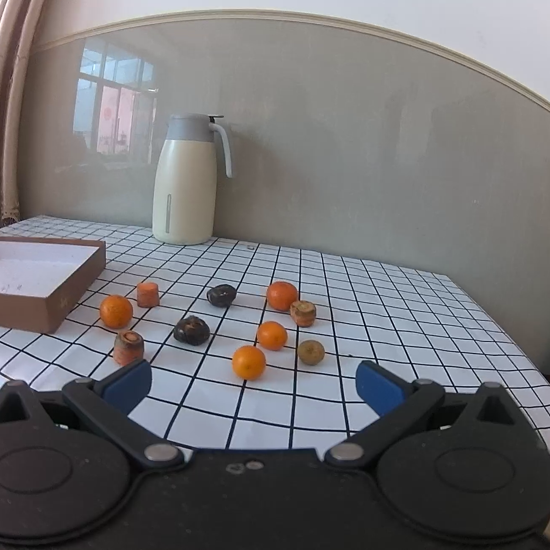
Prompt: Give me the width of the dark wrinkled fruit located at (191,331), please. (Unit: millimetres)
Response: 38 millimetres

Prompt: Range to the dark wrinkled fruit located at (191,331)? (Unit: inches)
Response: 12.7 inches

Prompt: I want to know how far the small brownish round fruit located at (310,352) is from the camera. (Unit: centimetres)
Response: 31.2 centimetres

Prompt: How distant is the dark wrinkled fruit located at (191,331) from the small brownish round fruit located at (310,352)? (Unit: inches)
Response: 4.9 inches

